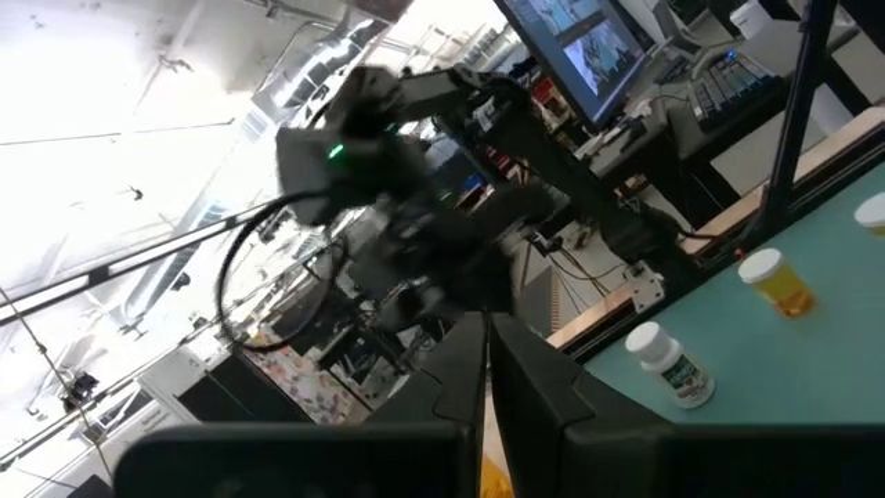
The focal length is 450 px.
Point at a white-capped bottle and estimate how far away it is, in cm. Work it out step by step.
Position in the image: (658, 352)
Opposite edges: (658, 377), (684, 351)
Size in pixels = sqrt((684 - 658)^2 + (377 - 351)^2) = 37 px
Actual size ≈ 3.8 cm
Depth = focal length * actual size / size in pixels = 450 * 3.8 / 37 = 46.2 cm
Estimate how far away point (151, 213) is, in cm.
366.0
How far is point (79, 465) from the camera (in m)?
3.686
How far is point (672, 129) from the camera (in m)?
1.072
